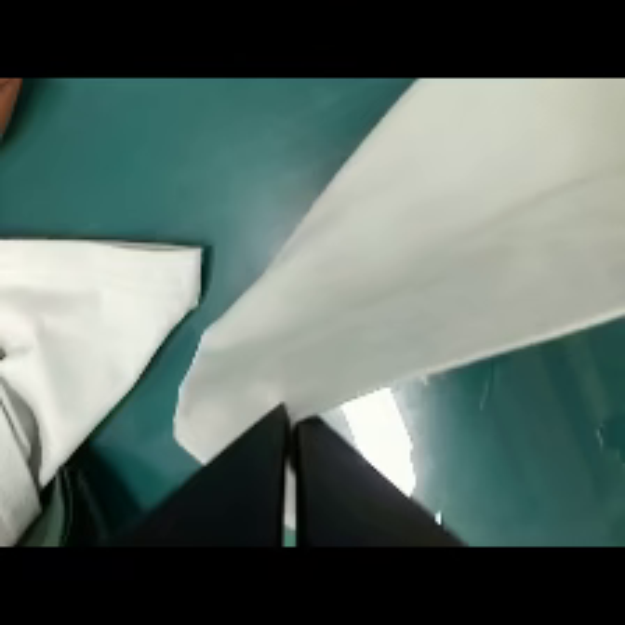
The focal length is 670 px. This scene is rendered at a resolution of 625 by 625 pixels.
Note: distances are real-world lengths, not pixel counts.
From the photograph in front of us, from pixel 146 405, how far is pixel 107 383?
0.023m

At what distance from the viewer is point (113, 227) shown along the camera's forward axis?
0.331 meters

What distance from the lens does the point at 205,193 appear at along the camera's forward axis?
0.317 m

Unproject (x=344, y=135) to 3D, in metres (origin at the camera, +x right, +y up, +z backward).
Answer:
(0.024, 0.084, -0.300)

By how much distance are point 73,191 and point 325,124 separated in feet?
0.428

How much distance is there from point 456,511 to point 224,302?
14.3 centimetres

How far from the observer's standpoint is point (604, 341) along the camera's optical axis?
0.281m

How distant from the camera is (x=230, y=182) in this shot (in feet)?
1.030

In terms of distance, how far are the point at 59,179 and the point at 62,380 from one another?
101 mm

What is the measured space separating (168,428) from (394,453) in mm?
112

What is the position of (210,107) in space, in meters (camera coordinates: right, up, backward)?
(-0.038, 0.101, -0.314)

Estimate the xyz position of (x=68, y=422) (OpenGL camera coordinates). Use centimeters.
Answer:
(-11.4, -5.1, -34.2)

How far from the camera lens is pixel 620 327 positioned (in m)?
0.279

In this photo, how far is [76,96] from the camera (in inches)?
13.02

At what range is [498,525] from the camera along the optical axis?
0.296 meters

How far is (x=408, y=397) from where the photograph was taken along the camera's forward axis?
30.2cm

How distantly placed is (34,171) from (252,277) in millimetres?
127

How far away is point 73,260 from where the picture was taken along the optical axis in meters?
0.335
